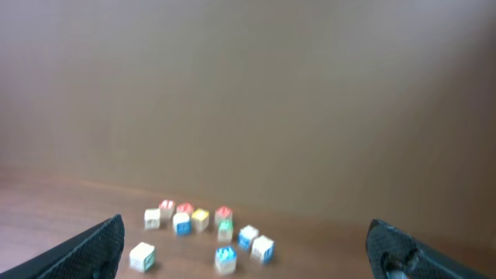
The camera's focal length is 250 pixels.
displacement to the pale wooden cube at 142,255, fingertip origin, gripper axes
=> left by 179 millimeters, then down by 288 millimeters, then forward by 233 millimeters
